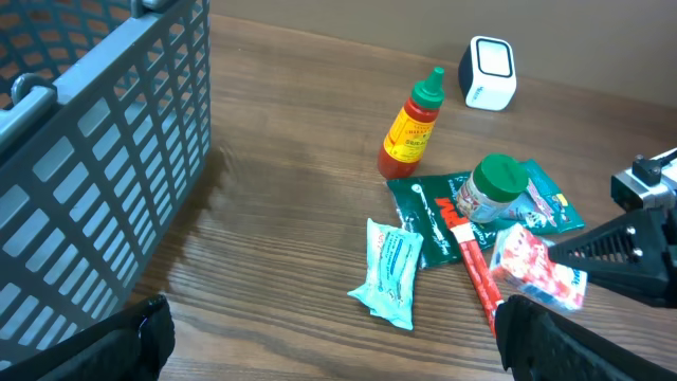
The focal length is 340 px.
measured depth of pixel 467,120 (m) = 0.65
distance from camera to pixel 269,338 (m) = 0.37
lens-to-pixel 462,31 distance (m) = 0.71
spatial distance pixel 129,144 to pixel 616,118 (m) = 0.91
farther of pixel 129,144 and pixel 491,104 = pixel 491,104
